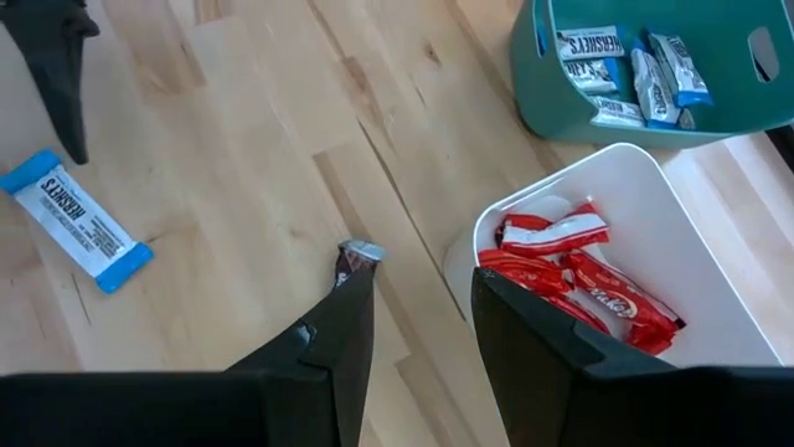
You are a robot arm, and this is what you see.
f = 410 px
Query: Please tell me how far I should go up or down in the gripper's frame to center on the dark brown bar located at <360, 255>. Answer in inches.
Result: down by 2.4
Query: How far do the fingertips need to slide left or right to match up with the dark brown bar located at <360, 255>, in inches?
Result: left by 1.3
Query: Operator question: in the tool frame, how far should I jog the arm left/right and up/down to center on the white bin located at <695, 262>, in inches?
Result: right by 7.0 and down by 2.3
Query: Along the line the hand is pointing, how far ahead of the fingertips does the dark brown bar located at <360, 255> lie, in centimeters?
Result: 15.1
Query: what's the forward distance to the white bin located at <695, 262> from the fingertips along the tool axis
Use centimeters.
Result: 13.0
